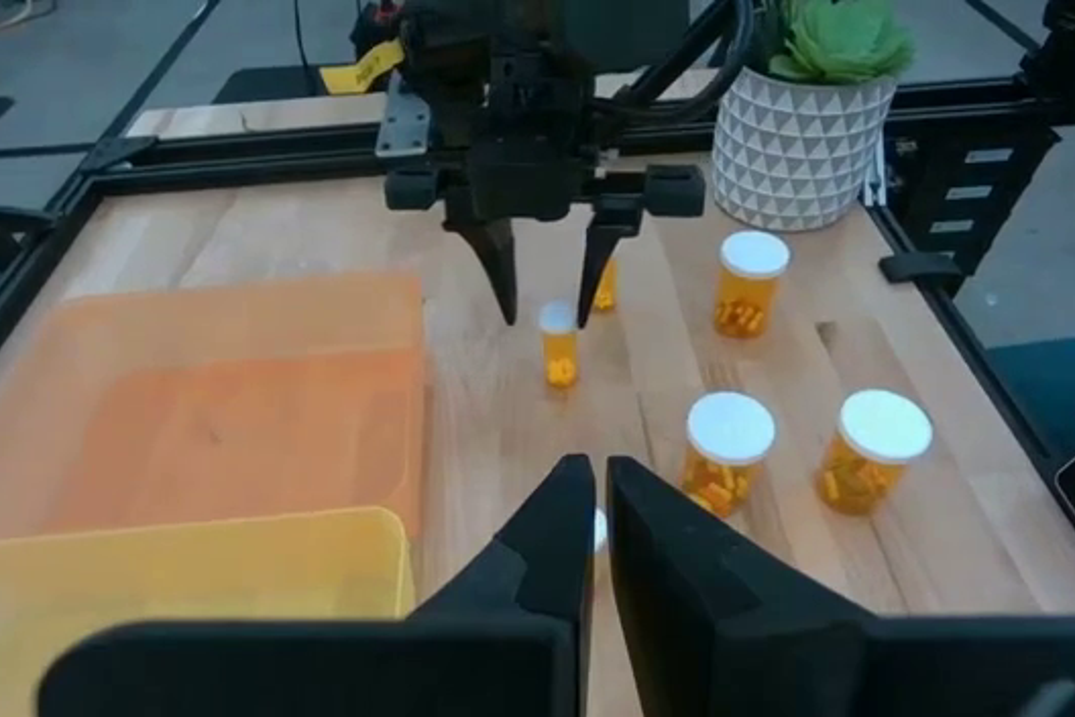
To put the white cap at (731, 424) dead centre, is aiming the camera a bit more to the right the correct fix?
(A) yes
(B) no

A

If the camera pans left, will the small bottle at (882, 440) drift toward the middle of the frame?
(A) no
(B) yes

A

